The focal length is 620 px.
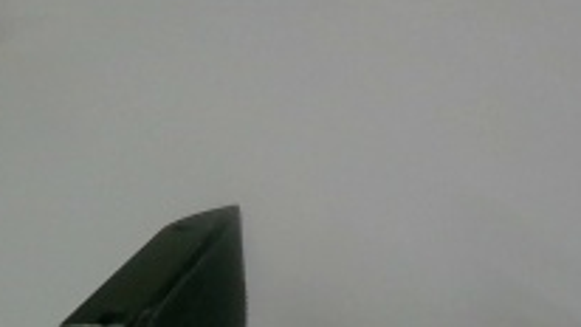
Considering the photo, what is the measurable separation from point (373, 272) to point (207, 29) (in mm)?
156

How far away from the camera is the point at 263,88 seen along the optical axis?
0.862 ft

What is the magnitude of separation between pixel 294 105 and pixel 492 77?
8.4cm

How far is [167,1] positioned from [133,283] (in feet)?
0.858

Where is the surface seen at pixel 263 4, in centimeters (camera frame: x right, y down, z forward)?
(-1.1, -7.6, 31.0)

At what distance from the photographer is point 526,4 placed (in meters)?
0.291

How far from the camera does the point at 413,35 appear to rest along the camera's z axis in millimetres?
281

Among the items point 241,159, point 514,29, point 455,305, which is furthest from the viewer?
point 514,29

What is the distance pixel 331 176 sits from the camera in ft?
0.732

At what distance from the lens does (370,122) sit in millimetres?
241

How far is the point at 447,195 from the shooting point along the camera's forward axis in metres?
0.210

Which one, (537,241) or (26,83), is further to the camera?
(26,83)

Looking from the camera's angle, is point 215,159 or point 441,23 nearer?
point 215,159

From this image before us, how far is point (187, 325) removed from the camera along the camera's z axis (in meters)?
0.077

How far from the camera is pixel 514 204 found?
0.669 feet

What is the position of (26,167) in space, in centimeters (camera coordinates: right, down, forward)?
(-9.4, 0.2, 24.4)

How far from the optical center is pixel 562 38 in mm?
269

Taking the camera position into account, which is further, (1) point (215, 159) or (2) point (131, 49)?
(2) point (131, 49)

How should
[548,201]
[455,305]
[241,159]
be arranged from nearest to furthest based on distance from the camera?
[455,305]
[548,201]
[241,159]

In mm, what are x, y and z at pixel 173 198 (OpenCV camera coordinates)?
(-40, 13, 224)

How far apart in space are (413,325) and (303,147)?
0.086 metres

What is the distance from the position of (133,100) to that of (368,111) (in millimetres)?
95

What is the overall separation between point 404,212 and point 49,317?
11.5 centimetres
